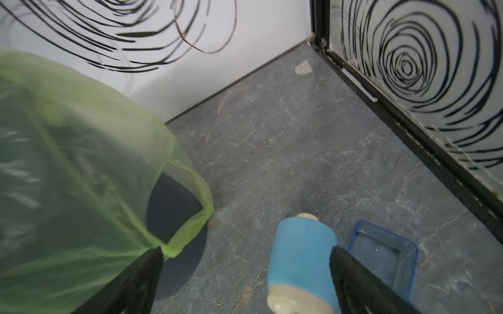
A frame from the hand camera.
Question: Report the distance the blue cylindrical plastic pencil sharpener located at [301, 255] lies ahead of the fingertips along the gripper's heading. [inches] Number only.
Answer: 1.2

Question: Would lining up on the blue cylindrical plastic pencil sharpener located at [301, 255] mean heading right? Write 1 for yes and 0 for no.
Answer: 1

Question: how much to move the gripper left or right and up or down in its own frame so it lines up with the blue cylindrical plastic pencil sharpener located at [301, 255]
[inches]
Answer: 1.7 to the right, 1.6 down

